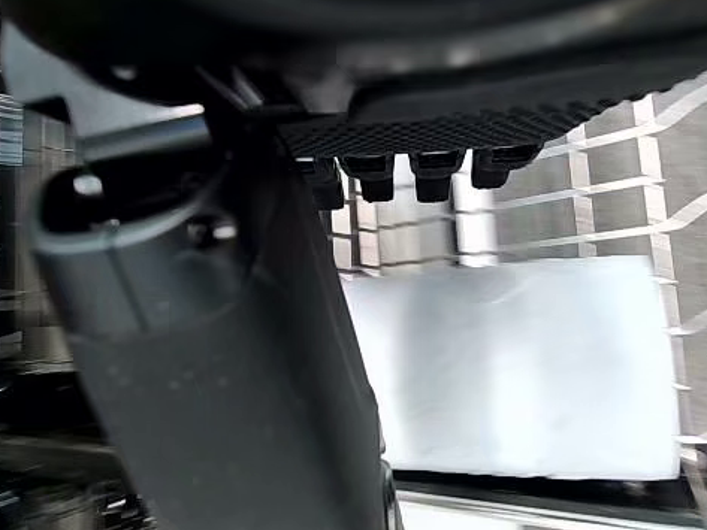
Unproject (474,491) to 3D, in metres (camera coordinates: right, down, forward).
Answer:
(0.041, 0.078, 0.148)

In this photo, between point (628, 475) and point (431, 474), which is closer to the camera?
point (628, 475)

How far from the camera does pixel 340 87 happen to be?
53mm

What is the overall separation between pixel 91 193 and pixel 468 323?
0.426ft

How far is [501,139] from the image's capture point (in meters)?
0.084

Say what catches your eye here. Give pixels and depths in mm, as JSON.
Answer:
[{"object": "cup", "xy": [519, 368], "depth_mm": 146}]

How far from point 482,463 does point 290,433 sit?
4.21 inches

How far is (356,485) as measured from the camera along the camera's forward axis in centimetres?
7.1

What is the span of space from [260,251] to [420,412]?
0.119 meters

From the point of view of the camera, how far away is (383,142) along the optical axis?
80mm

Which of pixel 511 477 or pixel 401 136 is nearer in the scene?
pixel 401 136

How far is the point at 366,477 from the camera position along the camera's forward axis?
0.075m

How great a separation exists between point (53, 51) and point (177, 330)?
0.099 ft

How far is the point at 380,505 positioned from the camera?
0.081 meters

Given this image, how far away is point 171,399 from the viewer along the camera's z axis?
2.13 inches

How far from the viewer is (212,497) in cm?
6.2

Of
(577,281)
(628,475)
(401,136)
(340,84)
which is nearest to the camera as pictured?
(340,84)

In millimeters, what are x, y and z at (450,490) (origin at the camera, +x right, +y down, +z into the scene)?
(34, 79, 151)
